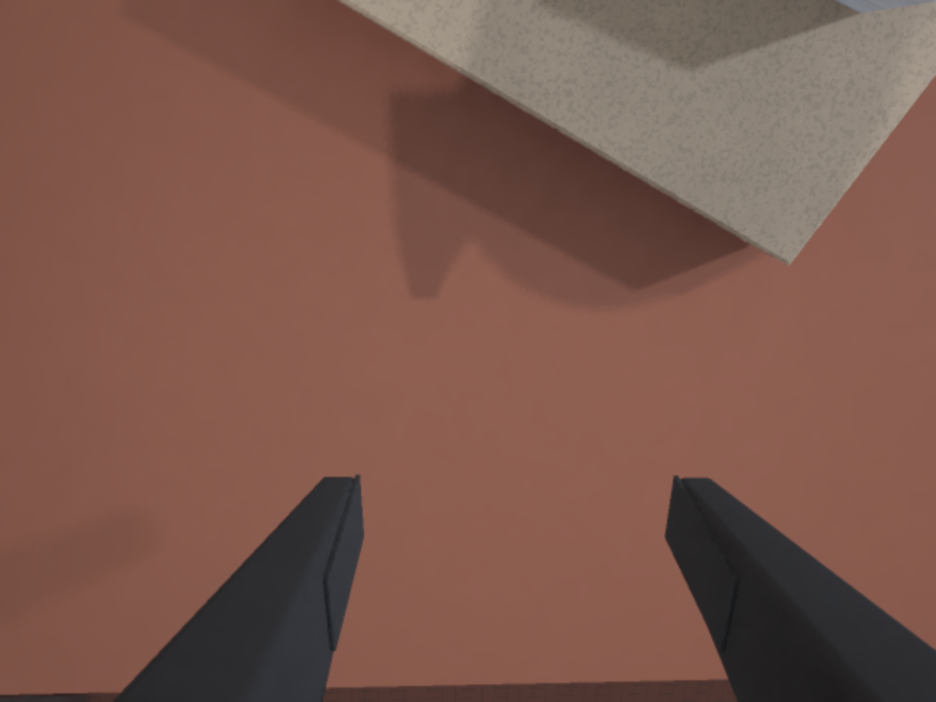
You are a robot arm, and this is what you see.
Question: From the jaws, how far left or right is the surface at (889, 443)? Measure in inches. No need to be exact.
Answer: 5 in to the right, roughly.

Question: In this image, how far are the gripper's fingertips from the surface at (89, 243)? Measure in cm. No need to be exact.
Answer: 14 cm away.

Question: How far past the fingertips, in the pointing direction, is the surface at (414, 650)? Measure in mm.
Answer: Around 84 mm forward.

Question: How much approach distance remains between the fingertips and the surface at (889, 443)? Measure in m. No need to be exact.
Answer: That'd be 0.08 m.

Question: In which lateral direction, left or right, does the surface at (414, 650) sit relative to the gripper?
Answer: I'd say left.

